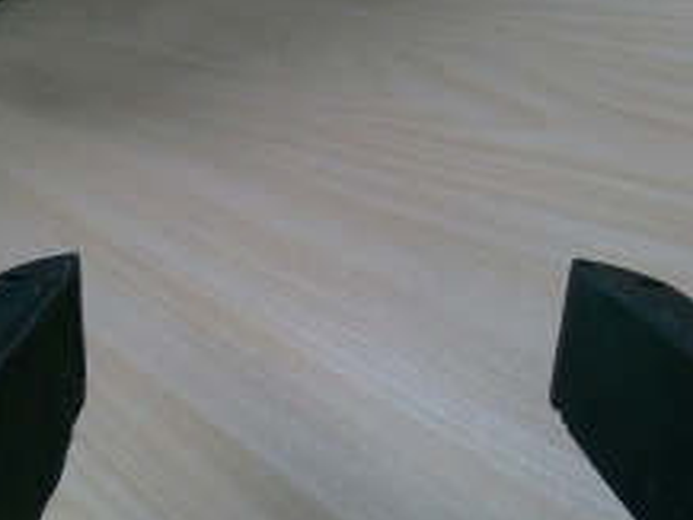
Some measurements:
Is the distance from the camera to the surface at (145, 260) smaller than the distance from the camera to the surface at (445, 301)? Yes or no?
no

Which one is farther, camera-wise: the surface at (237, 27) or the surface at (416, 496)?
surface at (237, 27)

I'd like to know which is nearer the camera: the surface at (333, 141) or the surface at (554, 183).
surface at (554, 183)

Is the camera more than 0.2 m away from the surface at (91, 183)? Yes or no?
yes

